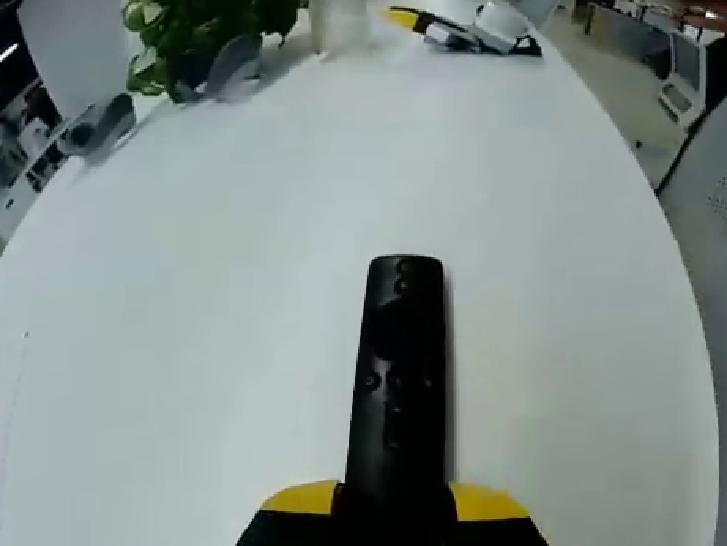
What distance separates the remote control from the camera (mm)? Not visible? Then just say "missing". roughly 108 mm
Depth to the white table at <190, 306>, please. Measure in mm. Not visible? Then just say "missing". roughly 191 mm
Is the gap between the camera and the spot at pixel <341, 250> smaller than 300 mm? yes
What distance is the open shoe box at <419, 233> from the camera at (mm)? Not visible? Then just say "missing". missing
